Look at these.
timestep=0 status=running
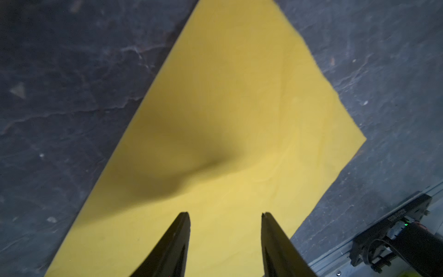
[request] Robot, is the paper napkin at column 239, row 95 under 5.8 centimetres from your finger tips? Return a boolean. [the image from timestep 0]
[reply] false
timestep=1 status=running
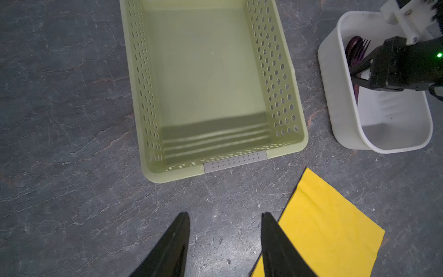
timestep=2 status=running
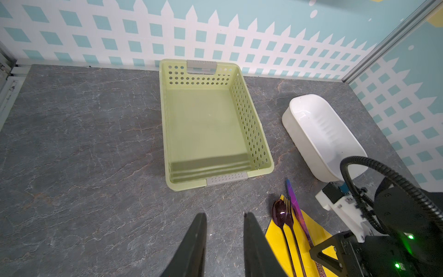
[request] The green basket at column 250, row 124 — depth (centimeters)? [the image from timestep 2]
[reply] 39.2
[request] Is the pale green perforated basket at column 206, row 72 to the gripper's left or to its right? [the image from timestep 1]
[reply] left
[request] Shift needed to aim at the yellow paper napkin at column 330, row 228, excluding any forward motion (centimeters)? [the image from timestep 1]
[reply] right 19.5, then down 18.2
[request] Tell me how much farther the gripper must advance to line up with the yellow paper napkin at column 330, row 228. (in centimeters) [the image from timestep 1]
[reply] 11.6
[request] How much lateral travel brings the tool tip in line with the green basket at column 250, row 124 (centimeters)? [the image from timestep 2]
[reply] right 6.9
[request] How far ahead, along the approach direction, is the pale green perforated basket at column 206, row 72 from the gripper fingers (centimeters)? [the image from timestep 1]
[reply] 23.7
